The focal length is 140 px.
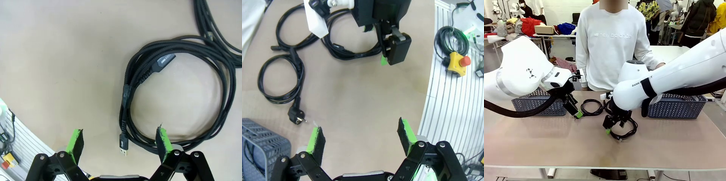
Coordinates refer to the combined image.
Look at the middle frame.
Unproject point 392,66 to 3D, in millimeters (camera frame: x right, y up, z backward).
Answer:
(74, 64, -336)

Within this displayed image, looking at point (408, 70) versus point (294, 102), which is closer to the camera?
point (294, 102)

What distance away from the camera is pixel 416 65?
337 millimetres

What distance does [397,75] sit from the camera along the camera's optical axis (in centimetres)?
33.4

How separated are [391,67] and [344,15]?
0.206 meters

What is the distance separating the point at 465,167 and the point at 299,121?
704 mm

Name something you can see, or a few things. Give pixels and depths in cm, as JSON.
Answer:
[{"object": "red button", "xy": [466, 61], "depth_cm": 38.7}, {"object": "chunky-plug coil", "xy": [278, 81], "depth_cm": 33.2}]

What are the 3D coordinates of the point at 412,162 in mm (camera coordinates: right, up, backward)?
(31, -45, -76)

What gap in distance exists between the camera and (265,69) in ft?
1.098

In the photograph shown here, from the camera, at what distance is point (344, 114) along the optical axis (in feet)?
1.062

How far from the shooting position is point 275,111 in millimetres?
323

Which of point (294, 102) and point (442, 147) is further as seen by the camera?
point (294, 102)

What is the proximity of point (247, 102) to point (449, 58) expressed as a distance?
2.490ft

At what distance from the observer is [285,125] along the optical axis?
1.048 ft

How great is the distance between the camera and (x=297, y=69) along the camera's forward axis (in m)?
0.317

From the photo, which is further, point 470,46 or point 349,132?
point 470,46

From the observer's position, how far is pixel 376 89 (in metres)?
0.330

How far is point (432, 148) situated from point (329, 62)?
12.05 inches
